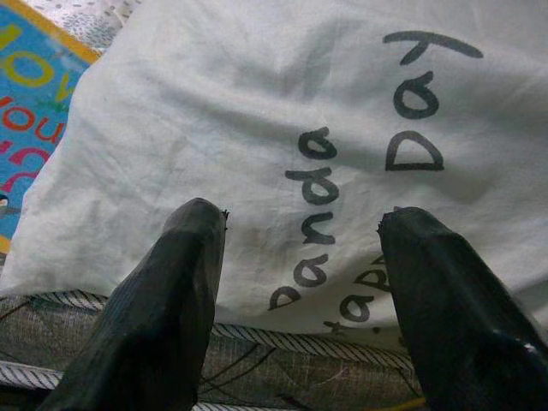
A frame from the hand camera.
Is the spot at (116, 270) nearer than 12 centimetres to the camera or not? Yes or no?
no

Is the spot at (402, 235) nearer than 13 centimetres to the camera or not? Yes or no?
yes

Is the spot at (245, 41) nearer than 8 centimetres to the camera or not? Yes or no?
no

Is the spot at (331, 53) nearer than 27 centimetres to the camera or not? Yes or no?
yes

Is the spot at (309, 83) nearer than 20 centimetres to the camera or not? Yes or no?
yes

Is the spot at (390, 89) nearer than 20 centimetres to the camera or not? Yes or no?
yes

